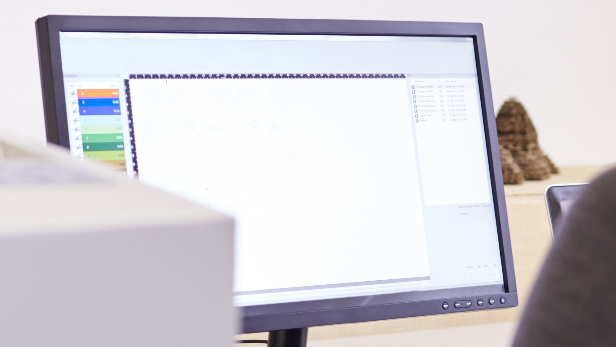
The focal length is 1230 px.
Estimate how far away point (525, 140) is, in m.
1.989
